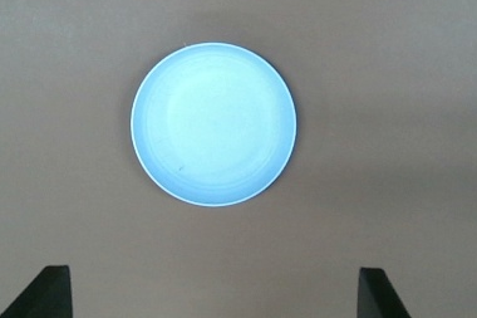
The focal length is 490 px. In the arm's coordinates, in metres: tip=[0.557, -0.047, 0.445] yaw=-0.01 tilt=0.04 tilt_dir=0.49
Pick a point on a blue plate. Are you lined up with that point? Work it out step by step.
Blue plate: at (212, 126)
Going straight down, the gripper lands at: (226, 137)
Gap right in the image: about -0.016 m
Gap up in the image: about 0.014 m
Image right, in the arm's axes = (cos(yaw), sin(yaw)) = (cos(-0.01), sin(-0.01)) = (1.000, -0.010)
Image up, in the arm's axes = (-sin(yaw), cos(yaw)) = (0.010, 1.000)
Move = gap right * image right + gap up * image up = -0.016 * (1.000, -0.010) + 0.014 * (0.010, 1.000) = (-0.016, 0.014) m
Goal = tip + move = (0.557, -0.047) + (-0.016, 0.014) = (0.541, -0.033) m
Distance to move = sqrt((-0.016)^2 + 0.014^2) = 0.021 m
Lined up (within 0.02 m)? 0.021 >= 0.02, so no
